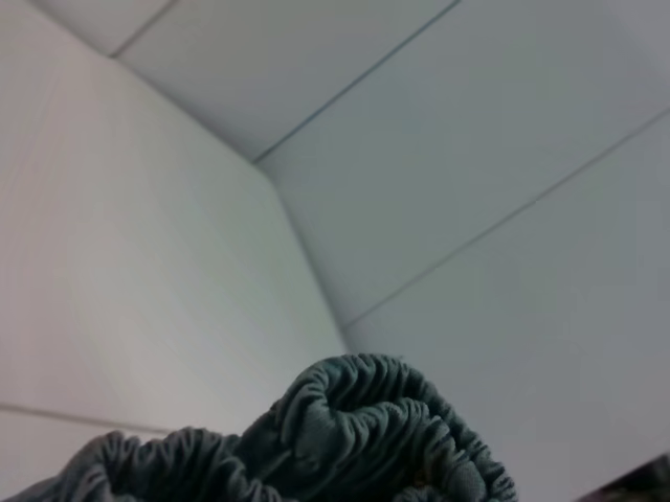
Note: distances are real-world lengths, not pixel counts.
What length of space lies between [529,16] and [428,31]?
0.532ft

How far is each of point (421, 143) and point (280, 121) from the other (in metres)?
0.25

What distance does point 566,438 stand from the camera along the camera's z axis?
824mm

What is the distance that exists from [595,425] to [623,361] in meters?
0.09

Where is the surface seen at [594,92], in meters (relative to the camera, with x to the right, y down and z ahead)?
(0.383, -0.233, 0.926)

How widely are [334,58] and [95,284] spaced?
632 mm

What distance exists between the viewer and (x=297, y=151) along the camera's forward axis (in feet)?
3.71

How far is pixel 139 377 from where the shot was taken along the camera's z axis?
519mm

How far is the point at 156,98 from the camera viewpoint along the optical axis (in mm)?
929

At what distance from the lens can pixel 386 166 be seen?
3.446 feet

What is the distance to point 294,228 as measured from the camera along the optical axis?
1.10m

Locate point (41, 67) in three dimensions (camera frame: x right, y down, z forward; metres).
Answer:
(-0.310, -0.203, 0.697)

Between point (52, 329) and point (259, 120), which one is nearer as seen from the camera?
point (52, 329)

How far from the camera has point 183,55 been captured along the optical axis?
92.5 centimetres

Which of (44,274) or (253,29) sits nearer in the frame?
(44,274)

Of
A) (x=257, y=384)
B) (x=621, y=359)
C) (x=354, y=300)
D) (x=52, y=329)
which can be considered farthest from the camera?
(x=354, y=300)

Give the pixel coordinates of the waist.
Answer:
[366,440]

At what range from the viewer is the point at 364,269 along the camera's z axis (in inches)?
40.34
